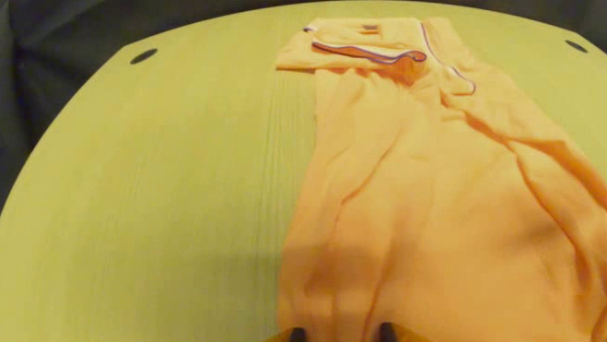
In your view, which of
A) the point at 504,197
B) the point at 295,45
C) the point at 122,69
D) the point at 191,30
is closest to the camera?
the point at 504,197

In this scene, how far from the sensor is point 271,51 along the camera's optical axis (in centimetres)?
36.3

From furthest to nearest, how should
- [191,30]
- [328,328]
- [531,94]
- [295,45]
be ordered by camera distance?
[191,30], [295,45], [531,94], [328,328]

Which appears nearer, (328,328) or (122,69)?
(328,328)

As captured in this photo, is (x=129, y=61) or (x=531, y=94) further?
(x=129, y=61)

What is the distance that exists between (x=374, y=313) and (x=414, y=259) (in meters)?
0.041

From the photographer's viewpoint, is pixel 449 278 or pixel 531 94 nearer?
pixel 449 278

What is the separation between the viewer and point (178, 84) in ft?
1.119

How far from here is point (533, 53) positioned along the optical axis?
332 millimetres

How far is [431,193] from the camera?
0.175m

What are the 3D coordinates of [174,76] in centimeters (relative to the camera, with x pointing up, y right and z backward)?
(14.9, -17.8, -36.0)

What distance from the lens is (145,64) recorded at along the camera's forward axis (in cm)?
42.6

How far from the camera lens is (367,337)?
0.123 m

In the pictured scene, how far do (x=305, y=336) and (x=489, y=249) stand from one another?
4.71 inches

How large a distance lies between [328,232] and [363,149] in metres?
0.076

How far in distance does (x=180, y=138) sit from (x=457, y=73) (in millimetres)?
284

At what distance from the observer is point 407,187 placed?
7.11 inches

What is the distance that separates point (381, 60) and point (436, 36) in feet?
0.463

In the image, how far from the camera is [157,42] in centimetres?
50.4

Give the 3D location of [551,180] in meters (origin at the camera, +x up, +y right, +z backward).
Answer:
(-0.001, 0.181, -0.162)

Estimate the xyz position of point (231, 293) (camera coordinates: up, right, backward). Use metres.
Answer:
(-0.079, -0.044, -0.154)

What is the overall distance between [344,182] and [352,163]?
0.018m

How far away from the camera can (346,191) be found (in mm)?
186
